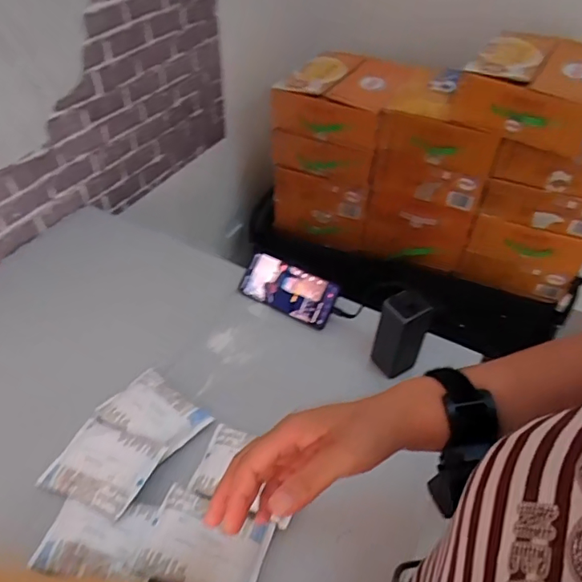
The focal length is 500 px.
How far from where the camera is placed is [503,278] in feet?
4.350

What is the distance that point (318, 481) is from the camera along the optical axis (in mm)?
335

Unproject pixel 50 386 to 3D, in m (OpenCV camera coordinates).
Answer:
(-0.553, 0.221, 1.162)

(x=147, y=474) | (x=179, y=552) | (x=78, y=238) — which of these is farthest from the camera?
(x=78, y=238)

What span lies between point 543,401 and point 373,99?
0.959m

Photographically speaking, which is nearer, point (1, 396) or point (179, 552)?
point (179, 552)

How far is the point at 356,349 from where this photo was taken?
78.1 centimetres

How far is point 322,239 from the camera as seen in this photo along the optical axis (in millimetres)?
1472

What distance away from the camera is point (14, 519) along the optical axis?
1.093m

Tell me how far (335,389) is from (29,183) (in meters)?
0.646

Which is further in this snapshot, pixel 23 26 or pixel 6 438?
pixel 6 438

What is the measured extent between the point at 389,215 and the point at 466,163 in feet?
0.854

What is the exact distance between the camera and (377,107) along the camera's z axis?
3.819 ft

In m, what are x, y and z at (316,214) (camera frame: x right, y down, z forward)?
(0.072, -0.219, 1.442)

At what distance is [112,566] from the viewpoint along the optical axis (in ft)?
1.732

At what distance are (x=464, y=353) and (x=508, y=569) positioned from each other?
1.895ft

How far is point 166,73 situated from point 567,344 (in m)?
1.005

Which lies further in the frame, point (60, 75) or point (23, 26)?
point (60, 75)

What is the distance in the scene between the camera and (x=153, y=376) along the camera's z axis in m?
0.714

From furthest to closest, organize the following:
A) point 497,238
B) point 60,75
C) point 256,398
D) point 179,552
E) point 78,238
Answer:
point 497,238
point 78,238
point 60,75
point 256,398
point 179,552

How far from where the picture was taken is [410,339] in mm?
755

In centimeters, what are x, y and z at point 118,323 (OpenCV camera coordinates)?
(-40.3, 7.6, 117.8)

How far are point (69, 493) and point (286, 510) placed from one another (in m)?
0.379
